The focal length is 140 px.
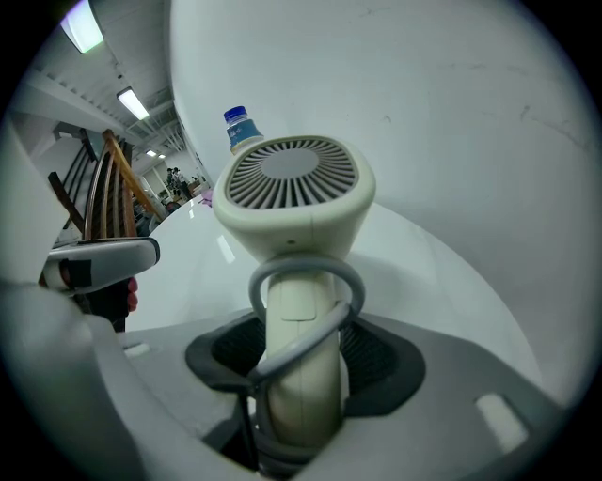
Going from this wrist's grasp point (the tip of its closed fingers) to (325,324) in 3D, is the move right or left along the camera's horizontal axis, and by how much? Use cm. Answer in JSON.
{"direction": "right", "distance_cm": 1.7}

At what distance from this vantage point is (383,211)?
0.200 meters

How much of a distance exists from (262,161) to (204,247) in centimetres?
27.9

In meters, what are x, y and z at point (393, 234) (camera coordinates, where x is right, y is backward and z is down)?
(0.120, -0.166, -0.006)

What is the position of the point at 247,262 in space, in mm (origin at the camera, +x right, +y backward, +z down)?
(-79, -201, 34)

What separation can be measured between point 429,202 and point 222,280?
31.9 cm

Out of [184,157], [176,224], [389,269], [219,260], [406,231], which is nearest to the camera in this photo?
[389,269]

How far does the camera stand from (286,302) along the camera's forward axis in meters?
0.057

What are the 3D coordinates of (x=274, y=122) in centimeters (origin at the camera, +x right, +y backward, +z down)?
(-6.9, -29.8, -29.8)

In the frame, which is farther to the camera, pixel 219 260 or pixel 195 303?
pixel 219 260

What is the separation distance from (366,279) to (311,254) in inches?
4.33

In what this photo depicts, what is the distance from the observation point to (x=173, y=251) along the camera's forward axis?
30.0 cm

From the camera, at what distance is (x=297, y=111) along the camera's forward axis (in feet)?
0.749

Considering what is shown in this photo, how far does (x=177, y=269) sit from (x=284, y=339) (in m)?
0.318

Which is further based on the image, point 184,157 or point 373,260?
point 184,157

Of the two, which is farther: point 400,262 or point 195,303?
point 195,303

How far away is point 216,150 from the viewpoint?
924mm

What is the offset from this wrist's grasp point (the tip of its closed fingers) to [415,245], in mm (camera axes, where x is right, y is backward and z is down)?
(145, -39, -45)

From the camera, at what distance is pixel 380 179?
0.660 feet

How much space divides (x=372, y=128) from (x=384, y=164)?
5.6cm

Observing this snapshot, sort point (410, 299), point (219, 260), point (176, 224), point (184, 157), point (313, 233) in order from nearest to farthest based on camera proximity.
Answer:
point (313, 233)
point (410, 299)
point (219, 260)
point (176, 224)
point (184, 157)

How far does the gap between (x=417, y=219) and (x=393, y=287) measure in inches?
5.28

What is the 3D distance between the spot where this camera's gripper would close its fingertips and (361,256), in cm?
9.9

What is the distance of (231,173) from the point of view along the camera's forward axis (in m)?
0.059

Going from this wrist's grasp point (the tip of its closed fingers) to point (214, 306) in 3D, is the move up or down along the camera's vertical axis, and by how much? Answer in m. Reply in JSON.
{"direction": "down", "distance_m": 0.036}

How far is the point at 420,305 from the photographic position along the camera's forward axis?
0.332ft

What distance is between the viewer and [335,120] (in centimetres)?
19.2
